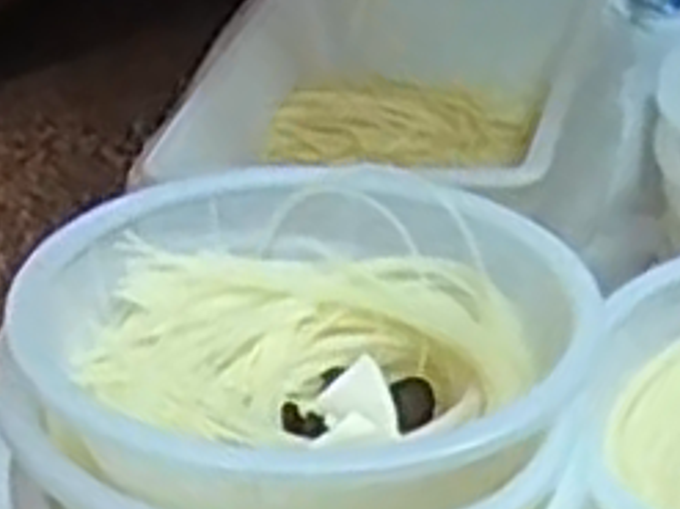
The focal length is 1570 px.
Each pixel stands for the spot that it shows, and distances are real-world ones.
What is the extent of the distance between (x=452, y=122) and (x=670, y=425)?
0.444 m

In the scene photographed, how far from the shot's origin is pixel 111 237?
0.554 metres

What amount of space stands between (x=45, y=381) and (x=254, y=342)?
100 millimetres

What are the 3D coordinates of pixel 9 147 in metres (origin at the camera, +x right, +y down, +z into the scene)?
(-0.587, -0.193, 2.896)

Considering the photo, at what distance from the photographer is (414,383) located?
0.547 m

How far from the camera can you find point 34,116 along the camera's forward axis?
2.900 meters

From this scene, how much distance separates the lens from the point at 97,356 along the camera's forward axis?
1.756ft

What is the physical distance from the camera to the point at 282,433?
20.29 inches

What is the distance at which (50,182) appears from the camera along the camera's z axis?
2.828m

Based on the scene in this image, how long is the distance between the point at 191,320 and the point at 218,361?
0.021 meters

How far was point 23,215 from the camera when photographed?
2768 millimetres

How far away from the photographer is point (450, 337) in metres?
0.549

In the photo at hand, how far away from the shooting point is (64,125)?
2.862m

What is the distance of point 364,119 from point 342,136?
0.023 metres

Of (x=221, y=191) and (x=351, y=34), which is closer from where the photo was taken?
(x=221, y=191)

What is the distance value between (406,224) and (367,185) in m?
0.020

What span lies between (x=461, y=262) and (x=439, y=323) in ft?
0.087

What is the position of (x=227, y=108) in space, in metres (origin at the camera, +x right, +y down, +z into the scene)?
(-0.070, -0.092, 1.001)

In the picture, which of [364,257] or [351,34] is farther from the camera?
[351,34]

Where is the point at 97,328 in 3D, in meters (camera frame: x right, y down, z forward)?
(-0.081, 0.025, 0.544)
